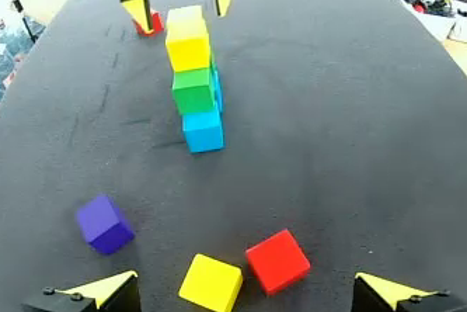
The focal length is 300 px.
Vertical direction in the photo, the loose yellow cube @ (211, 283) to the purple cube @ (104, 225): up.
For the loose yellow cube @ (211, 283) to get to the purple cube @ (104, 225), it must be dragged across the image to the left.
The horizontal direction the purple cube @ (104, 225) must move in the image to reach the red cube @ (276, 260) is right.
